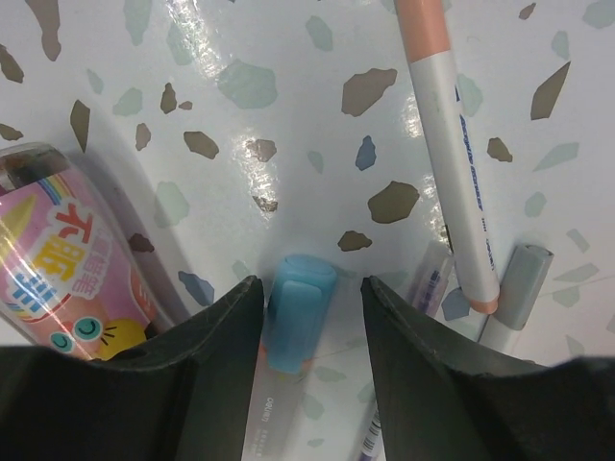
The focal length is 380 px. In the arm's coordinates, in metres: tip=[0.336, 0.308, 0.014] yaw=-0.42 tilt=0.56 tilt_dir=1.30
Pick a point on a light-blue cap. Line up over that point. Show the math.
Light-blue cap: pixel (299, 311)
Going straight down, the gripper lands at: (311, 281)
Offset right in the picture: about -0.004 m
Offset up in the picture: about -0.006 m
Picture right, in the arm's axes = (cos(yaw), sin(yaw)) = (cos(-0.42), sin(-0.42)) = (0.913, -0.408)
Picture up, in the arm's axes = (-sin(yaw), cos(yaw)) = (0.408, 0.913)
Move = offset right * picture right + offset up * picture up = -0.004 * (0.913, -0.408) + (-0.006) * (0.408, 0.913) = (-0.006, -0.004) m
Goal = tip + move = (0.336, 0.308) + (-0.006, -0.004) = (0.330, 0.304) m
Length of the move = sqrt((-0.006)^2 + (-0.004)^2) = 0.007 m
Lined up to begin with (within 0.02 m)? 0.007 < 0.02, so yes
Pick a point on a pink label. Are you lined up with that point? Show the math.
Pink label: pixel (58, 260)
Going straight down, the gripper lands at: (311, 281)
Offset right in the picture: about -0.078 m
Offset up in the picture: about 0.020 m
Picture right, in the arm's axes = (cos(yaw), sin(yaw)) = (cos(-0.42), sin(-0.42)) = (0.913, -0.408)
Picture up, in the arm's axes = (-sin(yaw), cos(yaw)) = (0.408, 0.913)
Move = offset right * picture right + offset up * picture up = -0.078 * (0.913, -0.408) + 0.020 * (0.408, 0.913) = (-0.063, 0.050) m
Goal = tip + move = (0.336, 0.308) + (-0.063, 0.050) = (0.273, 0.358) m
Length of the move = sqrt((-0.063)^2 + 0.050^2) = 0.080 m
Lined up (within 0.02 m)? 0.080 >= 0.02, so no
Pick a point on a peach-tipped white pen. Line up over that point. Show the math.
Peach-tipped white pen: pixel (447, 144)
Going straight down, the gripper lands at: (311, 281)
Offset right in the picture: about 0.046 m
Offset up in the picture: about 0.053 m
Picture right, in the arm's axes = (cos(yaw), sin(yaw)) = (cos(-0.42), sin(-0.42)) = (0.913, -0.408)
Picture up, in the arm's axes = (-sin(yaw), cos(yaw)) = (0.408, 0.913)
Move = offset right * picture right + offset up * picture up = 0.046 * (0.913, -0.408) + 0.053 * (0.408, 0.913) = (0.064, 0.030) m
Goal = tip + move = (0.336, 0.308) + (0.064, 0.030) = (0.400, 0.338) m
Length of the move = sqrt(0.064^2 + 0.030^2) = 0.071 m
Lined up to begin with (within 0.02 m)? 0.071 >= 0.02, so no
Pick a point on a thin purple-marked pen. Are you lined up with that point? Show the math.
Thin purple-marked pen: pixel (425, 284)
Going straight down, the gripper lands at: (311, 281)
Offset right in the picture: about 0.044 m
Offset up in the picture: about -0.001 m
Picture right, in the arm's axes = (cos(yaw), sin(yaw)) = (cos(-0.42), sin(-0.42)) = (0.913, -0.408)
Picture up, in the arm's axes = (-sin(yaw), cos(yaw)) = (0.408, 0.913)
Move = offset right * picture right + offset up * picture up = 0.044 * (0.913, -0.408) + (-0.001) * (0.408, 0.913) = (0.040, -0.019) m
Goal = tip + move = (0.336, 0.308) + (0.040, -0.019) = (0.376, 0.289) m
Length of the move = sqrt(0.040^2 + (-0.019)^2) = 0.044 m
Lined up (within 0.02 m)? 0.044 >= 0.02, so no
